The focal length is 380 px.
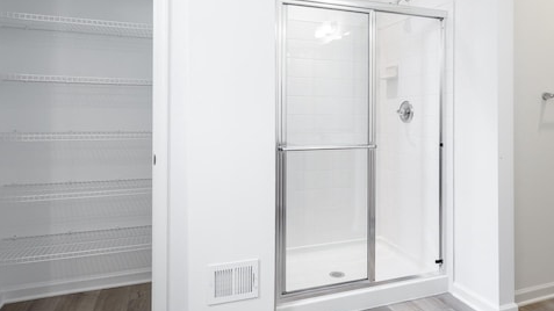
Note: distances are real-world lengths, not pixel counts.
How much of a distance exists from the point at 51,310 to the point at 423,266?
2.52 metres

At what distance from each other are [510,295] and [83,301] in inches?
108

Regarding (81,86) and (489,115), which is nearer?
(489,115)

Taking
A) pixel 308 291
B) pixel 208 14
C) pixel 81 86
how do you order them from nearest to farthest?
1. pixel 208 14
2. pixel 308 291
3. pixel 81 86

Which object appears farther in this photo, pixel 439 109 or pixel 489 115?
pixel 439 109

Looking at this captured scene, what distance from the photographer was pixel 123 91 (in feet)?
9.62

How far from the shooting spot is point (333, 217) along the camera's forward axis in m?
3.12

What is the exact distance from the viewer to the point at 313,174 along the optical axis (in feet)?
10.0

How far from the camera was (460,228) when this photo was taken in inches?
97.6

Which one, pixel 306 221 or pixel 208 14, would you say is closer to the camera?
pixel 208 14

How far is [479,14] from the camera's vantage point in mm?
2278

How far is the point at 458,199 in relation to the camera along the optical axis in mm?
2493

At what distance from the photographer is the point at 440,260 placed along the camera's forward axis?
8.53 feet

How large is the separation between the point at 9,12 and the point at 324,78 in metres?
2.15

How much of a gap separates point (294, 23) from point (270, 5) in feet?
1.89

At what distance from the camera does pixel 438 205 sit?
8.67 feet

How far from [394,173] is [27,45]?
111 inches

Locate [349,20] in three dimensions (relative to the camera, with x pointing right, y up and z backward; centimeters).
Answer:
(52, 96, -268)

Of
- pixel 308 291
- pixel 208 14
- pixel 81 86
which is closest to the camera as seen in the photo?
pixel 208 14

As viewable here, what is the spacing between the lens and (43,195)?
2741 millimetres

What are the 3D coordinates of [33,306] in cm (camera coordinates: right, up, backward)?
(-155, -97, -262)

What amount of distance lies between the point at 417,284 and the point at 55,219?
2.55 metres

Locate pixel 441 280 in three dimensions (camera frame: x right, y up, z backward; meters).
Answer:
(1.14, -0.86, -2.54)
